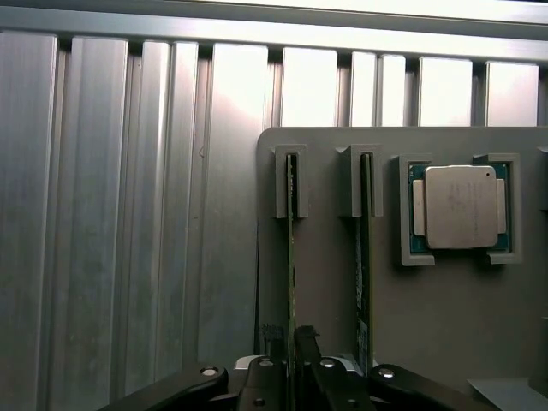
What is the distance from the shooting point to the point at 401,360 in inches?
7.21

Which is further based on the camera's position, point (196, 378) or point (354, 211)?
point (354, 211)

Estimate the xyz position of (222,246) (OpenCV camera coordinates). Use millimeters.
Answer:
(-28, 20, 188)

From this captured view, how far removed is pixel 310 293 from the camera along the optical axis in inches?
7.19

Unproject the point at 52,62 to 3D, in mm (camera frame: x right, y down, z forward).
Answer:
(-124, -83, 188)

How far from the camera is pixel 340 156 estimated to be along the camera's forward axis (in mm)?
184

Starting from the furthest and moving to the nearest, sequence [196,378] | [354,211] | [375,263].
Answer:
[375,263]
[354,211]
[196,378]

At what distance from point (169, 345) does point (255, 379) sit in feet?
0.342

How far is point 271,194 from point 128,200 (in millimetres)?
80

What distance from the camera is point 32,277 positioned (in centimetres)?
18.4

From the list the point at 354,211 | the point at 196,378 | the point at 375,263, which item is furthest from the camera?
the point at 375,263

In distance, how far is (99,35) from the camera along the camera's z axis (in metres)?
0.189

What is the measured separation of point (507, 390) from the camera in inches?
7.03

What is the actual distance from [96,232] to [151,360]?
0.077 m

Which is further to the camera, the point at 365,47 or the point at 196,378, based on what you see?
the point at 365,47

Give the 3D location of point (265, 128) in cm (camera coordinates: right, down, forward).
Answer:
(-0.4, -4.6, 19.2)

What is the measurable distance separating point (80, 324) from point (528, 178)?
264 millimetres

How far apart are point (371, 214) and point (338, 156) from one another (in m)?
0.042

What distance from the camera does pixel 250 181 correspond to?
189mm

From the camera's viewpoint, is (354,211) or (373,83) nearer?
(354,211)

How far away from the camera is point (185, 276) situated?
7.39 inches

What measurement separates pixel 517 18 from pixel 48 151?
281 mm

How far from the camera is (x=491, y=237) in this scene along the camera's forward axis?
0.566 feet
